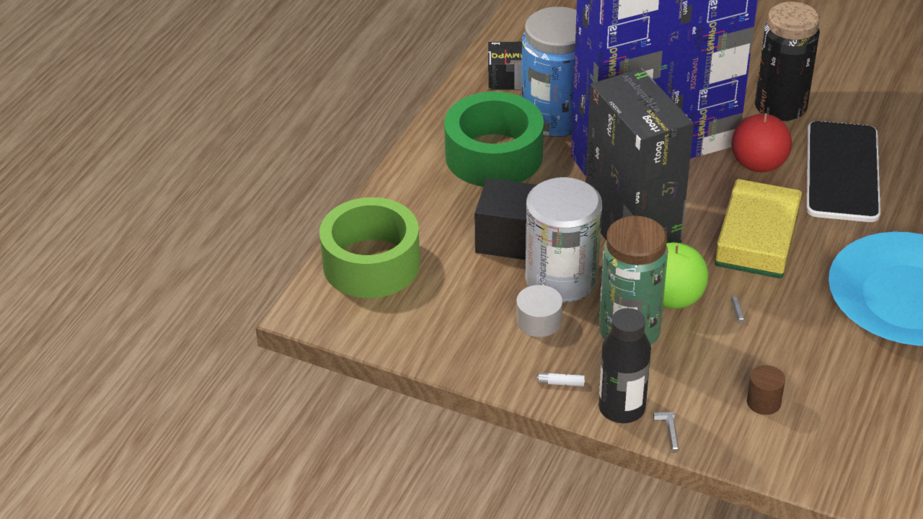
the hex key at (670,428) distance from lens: 1.51 metres
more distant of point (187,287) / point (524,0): point (187,287)
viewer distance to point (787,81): 1.80 metres
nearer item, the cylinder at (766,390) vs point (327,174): the cylinder at (766,390)
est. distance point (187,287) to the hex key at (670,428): 1.48 metres
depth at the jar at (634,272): 1.51 metres
